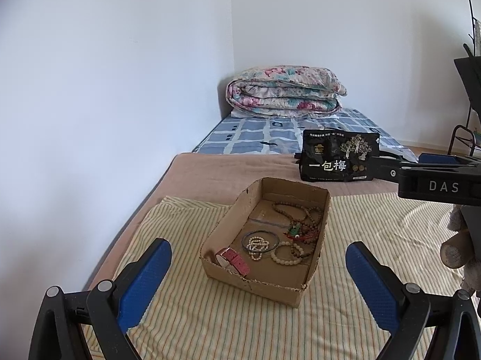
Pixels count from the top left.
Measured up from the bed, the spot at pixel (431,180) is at 259 mm.
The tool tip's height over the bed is 214 mm.
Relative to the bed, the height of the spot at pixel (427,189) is 254 mm.
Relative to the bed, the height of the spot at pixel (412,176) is 258 mm.
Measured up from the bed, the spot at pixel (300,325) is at 0 mm.
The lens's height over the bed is 312 mm.
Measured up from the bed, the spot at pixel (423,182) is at 257 mm.
